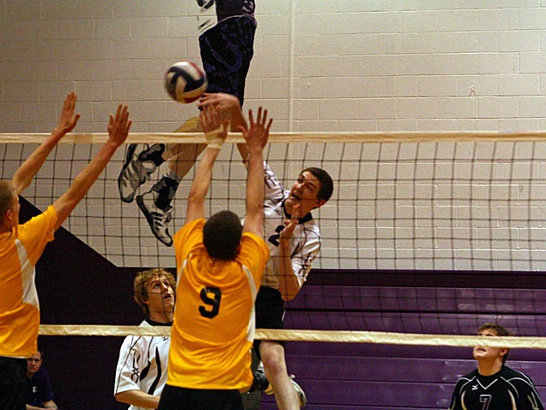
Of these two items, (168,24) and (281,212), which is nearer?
(281,212)

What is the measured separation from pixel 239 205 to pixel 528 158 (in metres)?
3.41

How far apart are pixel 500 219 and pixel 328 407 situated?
2834 mm

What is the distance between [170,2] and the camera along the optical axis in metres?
20.8

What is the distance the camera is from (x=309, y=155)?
19.8m

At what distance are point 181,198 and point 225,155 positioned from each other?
2.44 ft

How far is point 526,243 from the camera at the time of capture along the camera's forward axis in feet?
63.3

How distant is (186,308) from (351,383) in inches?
374

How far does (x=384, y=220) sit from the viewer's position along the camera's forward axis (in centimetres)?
1977

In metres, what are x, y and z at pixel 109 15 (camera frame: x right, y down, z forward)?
(-2.00, -2.31, 21.12)

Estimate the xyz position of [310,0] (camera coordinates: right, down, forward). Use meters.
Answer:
(0.44, -2.41, 20.33)

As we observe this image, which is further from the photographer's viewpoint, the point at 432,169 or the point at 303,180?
the point at 432,169

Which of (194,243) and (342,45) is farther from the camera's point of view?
(342,45)

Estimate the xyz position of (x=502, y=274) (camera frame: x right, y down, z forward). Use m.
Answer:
(2.54, 0.77, 19.18)

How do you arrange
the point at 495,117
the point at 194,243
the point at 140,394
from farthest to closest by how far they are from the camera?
the point at 495,117 → the point at 140,394 → the point at 194,243

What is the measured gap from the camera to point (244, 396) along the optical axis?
15132 millimetres

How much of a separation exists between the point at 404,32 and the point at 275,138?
741 cm

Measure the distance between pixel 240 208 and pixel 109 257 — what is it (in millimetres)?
1827

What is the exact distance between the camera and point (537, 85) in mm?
19479

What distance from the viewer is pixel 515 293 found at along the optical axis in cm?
1907

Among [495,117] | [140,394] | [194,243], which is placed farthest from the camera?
[495,117]

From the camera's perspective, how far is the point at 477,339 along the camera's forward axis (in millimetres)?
12966

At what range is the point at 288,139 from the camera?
42.1 feet
